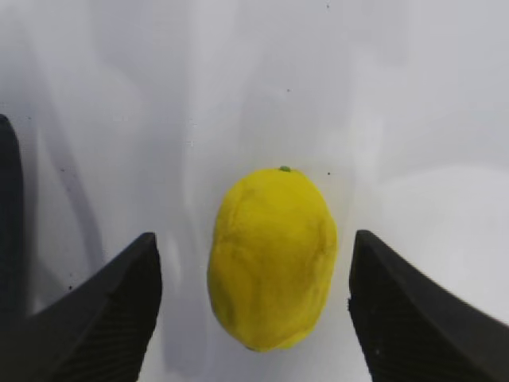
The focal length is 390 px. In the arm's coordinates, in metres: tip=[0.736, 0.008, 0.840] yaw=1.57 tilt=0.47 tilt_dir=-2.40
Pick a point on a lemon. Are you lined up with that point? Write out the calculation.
Lemon: at (271, 256)
Where the gripper would land: (260, 250)
Gap right in the picture ≈ 0.004 m
Gap up in the picture ≈ -0.002 m
Picture right, in the arm's axes = (cos(yaw), sin(yaw)) = (cos(1.57), sin(1.57)) = (0.001, 1.000)
Picture up, in the arm's axes = (-sin(yaw), cos(yaw)) = (-1.000, 0.001)
Move = gap right × picture right + gap up × picture up = 0.004 × (0.001, 1.000) + (-0.002) × (-1.000, 0.001) = (0.002, 0.004) m
Goal = tip + move = (0.736, 0.008) + (0.002, 0.004) = (0.738, 0.012) m
Distance to move = √(0.002² + 0.004²) = 0.004 m
Lined up (within 0.02 m)? 0.004 < 0.02, so yes
